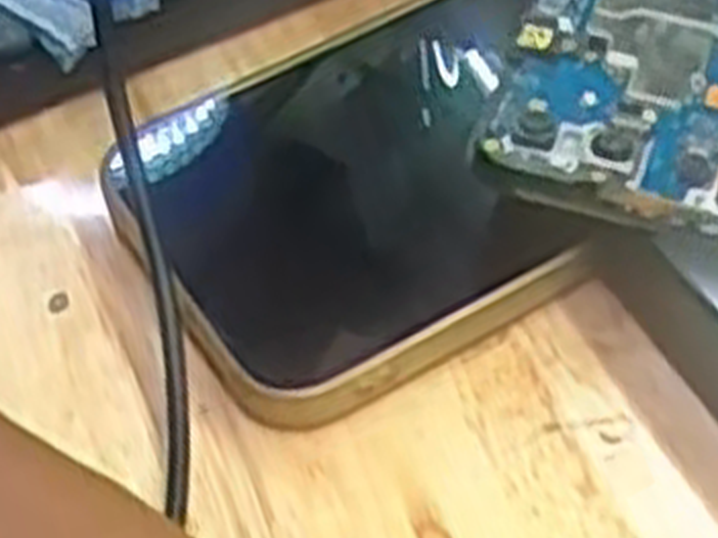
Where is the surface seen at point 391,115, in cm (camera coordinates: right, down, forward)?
(1.2, -5.4, 55.4)

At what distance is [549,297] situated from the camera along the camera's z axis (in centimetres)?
29.6

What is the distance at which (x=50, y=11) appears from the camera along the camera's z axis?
1.082 feet

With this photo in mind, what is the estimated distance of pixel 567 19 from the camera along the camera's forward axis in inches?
11.87

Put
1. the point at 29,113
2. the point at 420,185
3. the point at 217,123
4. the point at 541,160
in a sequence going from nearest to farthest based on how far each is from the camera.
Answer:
the point at 541,160 < the point at 29,113 < the point at 217,123 < the point at 420,185

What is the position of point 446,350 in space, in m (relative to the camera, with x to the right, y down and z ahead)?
(0.016, 0.015, 0.289)

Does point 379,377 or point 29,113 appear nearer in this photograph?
point 379,377

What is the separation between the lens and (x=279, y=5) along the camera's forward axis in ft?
1.14

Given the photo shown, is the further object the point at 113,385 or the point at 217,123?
the point at 217,123

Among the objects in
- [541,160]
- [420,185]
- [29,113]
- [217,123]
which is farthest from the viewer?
[420,185]

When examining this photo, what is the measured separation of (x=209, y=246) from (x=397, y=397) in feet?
0.85

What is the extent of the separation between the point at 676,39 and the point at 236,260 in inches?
10.77

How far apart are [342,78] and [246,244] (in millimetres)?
69

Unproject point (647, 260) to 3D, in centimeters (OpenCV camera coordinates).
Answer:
(5.4, -0.2, 29.0)

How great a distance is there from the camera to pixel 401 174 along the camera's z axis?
56.3 centimetres

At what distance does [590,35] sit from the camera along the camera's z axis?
0.30 metres

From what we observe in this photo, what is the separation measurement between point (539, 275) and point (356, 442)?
0.153ft

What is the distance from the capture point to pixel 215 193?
52.5 centimetres

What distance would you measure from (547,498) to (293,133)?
281 mm

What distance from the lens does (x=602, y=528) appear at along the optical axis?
268 millimetres

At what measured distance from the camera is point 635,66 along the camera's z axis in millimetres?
294

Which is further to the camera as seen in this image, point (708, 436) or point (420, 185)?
point (420, 185)
